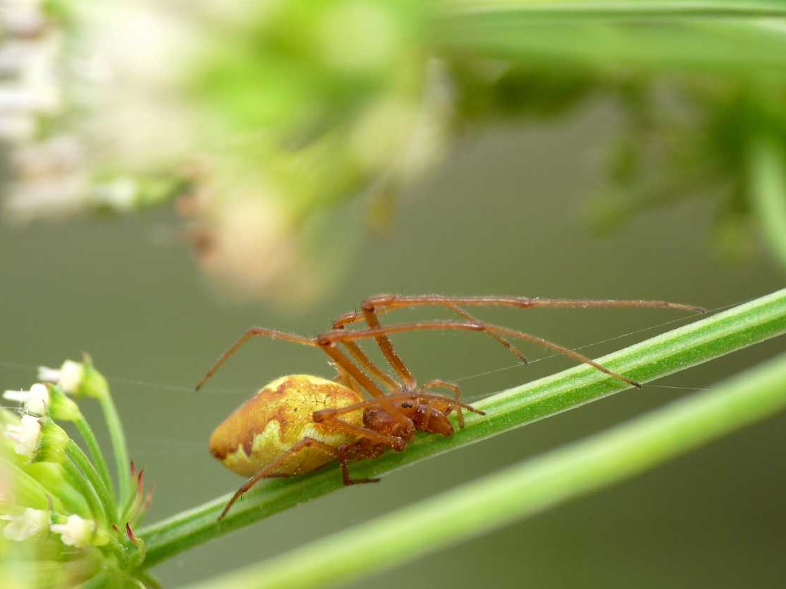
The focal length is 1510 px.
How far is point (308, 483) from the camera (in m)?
0.052
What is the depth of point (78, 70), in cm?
5.8
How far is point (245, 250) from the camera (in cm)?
5.9
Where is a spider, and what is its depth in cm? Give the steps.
Position in the image: (367, 391)
Edge pixels: (211, 450), (694, 305)
Size in pixels = √((694 − 211)² + (450 − 305)²) = 504 px
Actual size ≈ 1.8 cm
Distance = focal length × actual size / size in pixels = 1510 × 1.8 / 504 = 5.4 cm
